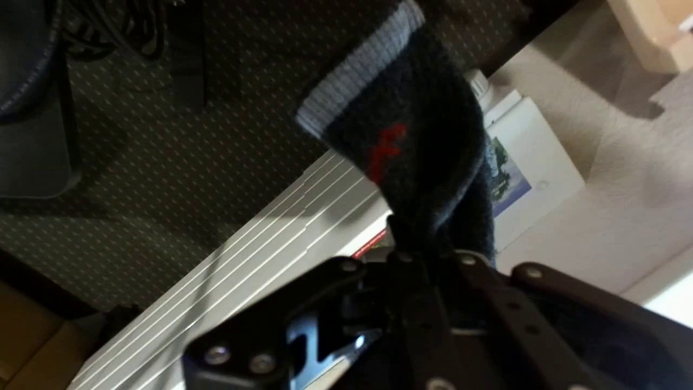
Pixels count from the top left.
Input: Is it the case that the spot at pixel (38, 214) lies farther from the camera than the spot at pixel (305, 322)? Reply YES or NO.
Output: YES
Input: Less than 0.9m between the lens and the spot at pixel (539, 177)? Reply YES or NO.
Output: YES
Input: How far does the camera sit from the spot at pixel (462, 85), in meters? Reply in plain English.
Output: 0.147m, roughly.
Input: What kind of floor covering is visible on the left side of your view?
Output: Dark carpet with small light dots
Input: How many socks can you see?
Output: One
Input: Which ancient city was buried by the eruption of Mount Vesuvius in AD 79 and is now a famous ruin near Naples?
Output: Pompeii
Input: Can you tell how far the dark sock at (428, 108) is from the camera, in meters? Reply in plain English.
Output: It's about 0.149m away.
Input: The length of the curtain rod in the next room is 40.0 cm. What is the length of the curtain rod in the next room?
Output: The curtain rod in the next room is 40.0 cm long.
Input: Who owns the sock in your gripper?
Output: Can't tell from the photo
